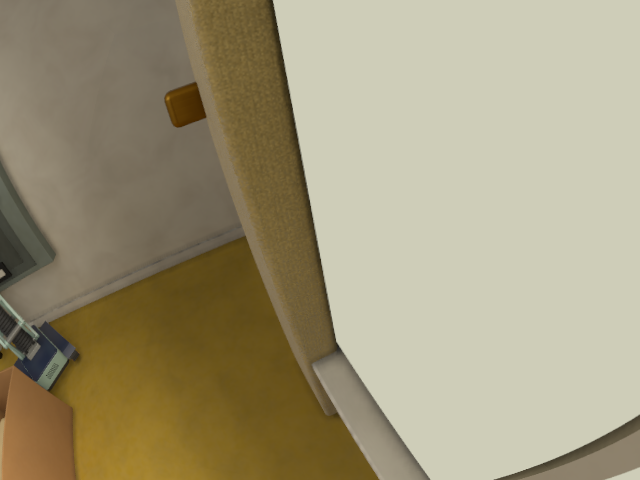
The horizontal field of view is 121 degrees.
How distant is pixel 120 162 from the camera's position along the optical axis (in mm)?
1705

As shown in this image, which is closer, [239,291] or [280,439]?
[280,439]

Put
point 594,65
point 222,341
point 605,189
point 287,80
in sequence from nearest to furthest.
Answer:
point 594,65
point 605,189
point 287,80
point 222,341

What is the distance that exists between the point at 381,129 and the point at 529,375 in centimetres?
26.2

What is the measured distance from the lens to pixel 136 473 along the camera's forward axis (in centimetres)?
105.5

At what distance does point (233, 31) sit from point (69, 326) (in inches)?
107.19

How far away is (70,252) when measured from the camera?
5.936ft

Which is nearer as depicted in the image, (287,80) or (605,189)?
(605,189)

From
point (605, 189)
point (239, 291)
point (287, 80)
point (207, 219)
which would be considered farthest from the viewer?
point (207, 219)

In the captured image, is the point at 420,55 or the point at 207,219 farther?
the point at 207,219

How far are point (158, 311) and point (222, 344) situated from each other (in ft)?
2.101

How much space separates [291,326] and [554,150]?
0.706 m

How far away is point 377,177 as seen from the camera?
1.056ft

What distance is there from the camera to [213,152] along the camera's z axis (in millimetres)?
1997

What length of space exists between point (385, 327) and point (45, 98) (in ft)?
7.312

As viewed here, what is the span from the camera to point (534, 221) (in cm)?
15.7

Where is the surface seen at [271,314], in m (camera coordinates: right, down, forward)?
(-0.299, 0.459, 1.818)

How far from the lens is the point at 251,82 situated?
390 mm

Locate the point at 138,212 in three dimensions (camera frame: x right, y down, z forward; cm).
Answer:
(-133.3, -20.2, 195.5)

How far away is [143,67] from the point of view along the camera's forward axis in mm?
1453

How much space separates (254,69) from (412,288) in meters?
0.364

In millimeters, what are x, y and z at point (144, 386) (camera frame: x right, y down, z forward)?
(-1061, 885, 1477)

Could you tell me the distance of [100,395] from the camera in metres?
1.417
